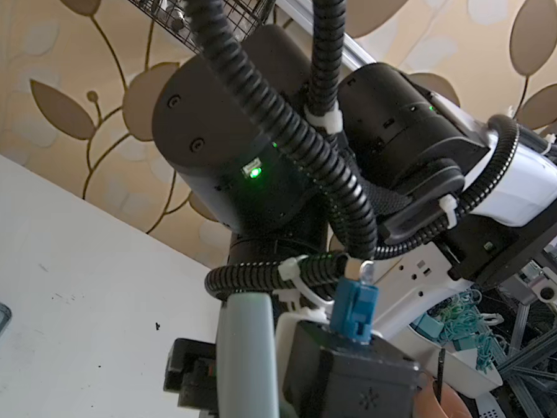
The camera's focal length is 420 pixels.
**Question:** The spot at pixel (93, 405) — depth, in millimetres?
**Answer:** 434 millimetres

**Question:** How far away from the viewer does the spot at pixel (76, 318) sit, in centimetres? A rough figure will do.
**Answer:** 50 centimetres

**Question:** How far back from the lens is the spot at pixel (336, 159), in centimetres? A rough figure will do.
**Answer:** 14 centimetres

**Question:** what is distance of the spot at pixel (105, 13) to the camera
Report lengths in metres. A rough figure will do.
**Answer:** 0.61 metres

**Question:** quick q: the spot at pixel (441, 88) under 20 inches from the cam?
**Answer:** no

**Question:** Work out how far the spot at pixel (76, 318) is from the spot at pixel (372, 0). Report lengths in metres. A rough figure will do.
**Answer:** 0.57 metres

